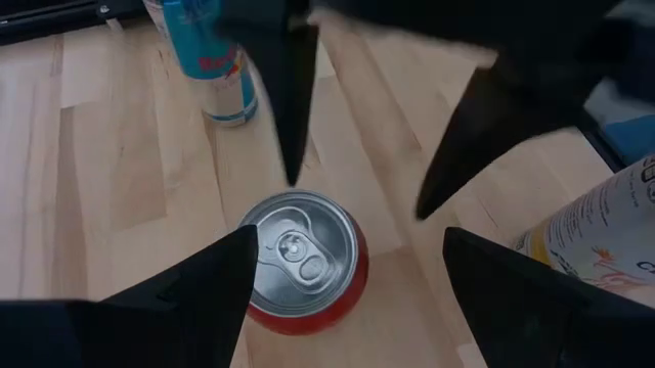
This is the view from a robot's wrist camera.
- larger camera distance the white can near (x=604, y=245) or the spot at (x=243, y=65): spot at (x=243, y=65)
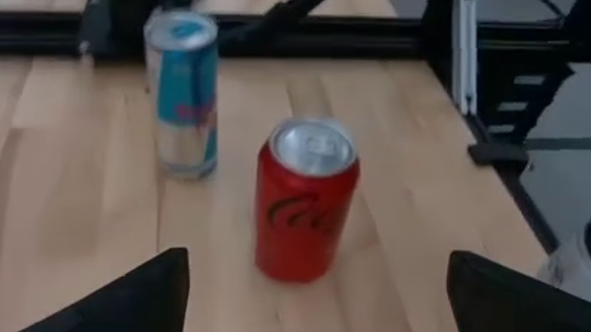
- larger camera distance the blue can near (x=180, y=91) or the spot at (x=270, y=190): blue can near (x=180, y=91)
